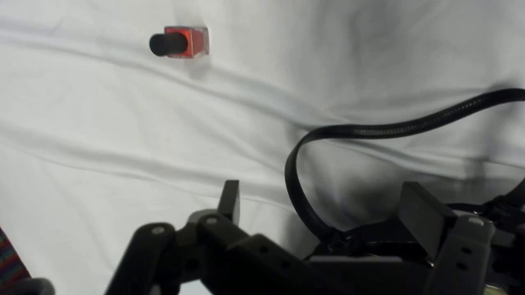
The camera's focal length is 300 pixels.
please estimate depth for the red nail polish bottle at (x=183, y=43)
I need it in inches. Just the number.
10.3
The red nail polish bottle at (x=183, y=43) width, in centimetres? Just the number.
2.9
